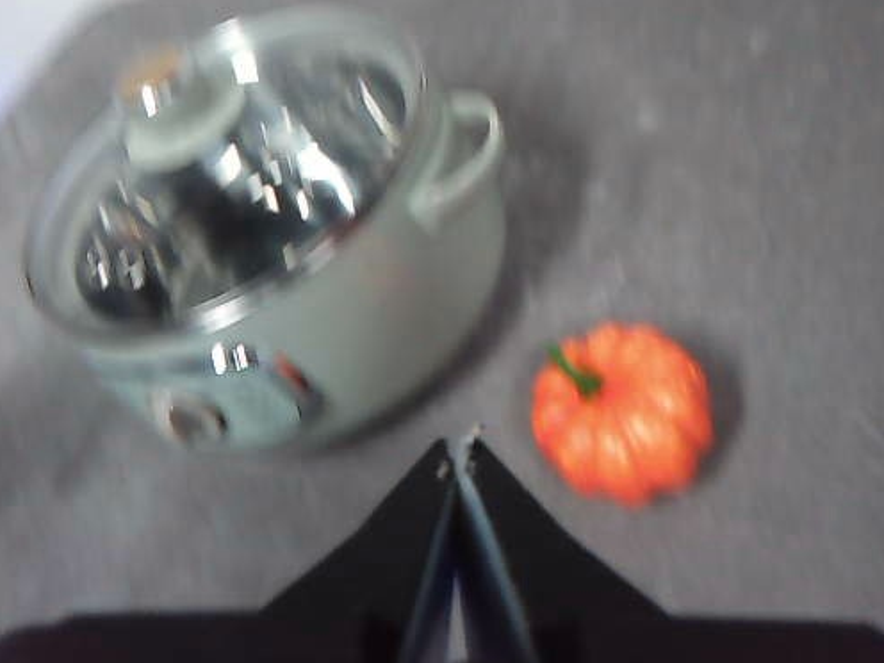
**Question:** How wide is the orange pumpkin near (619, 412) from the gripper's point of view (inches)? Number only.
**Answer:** 3.1

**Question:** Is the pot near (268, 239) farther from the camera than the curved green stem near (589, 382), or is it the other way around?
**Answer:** pot

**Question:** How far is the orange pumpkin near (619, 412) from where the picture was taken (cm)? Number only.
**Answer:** 34.7

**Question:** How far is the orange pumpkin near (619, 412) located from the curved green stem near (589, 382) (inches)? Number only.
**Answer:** 0.7

